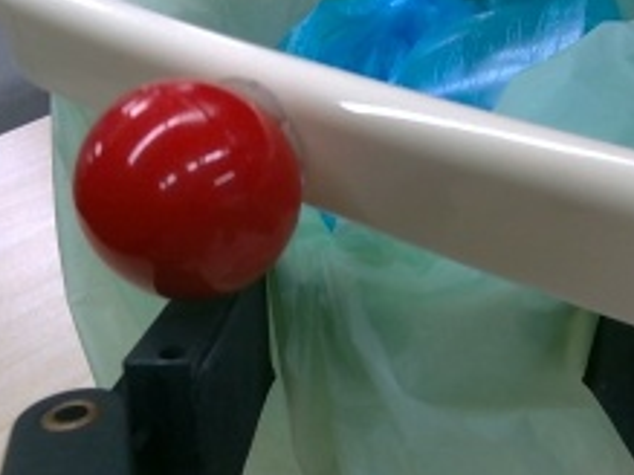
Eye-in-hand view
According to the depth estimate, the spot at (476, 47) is 163 mm from the camera.
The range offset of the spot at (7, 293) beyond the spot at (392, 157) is 246 mm.
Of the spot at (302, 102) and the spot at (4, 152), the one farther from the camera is the spot at (4, 152).
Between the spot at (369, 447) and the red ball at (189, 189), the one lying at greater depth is the spot at (369, 447).
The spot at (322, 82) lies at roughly 78 mm from the camera.
